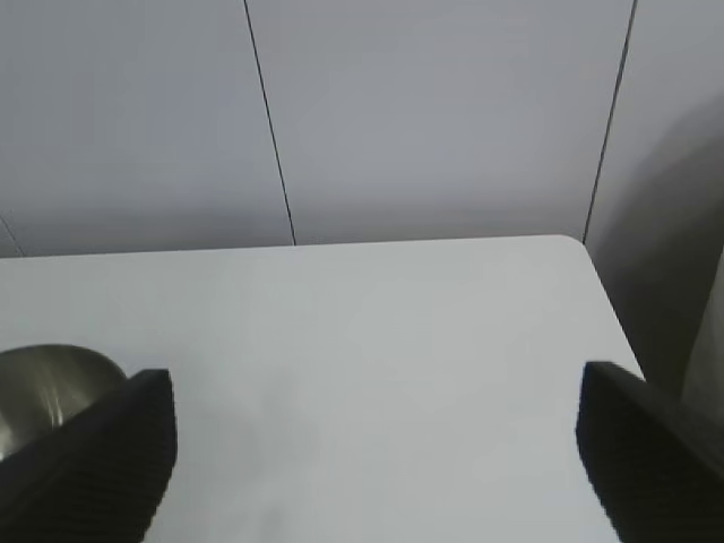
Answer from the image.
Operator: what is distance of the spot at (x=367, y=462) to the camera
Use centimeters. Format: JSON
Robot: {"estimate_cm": 46.5}
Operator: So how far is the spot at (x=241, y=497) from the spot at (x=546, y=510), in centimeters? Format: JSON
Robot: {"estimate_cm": 22.7}
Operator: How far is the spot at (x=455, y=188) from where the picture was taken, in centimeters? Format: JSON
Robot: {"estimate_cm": 70.3}
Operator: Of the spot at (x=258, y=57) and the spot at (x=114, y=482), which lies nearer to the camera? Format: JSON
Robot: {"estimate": "spot at (x=114, y=482)"}
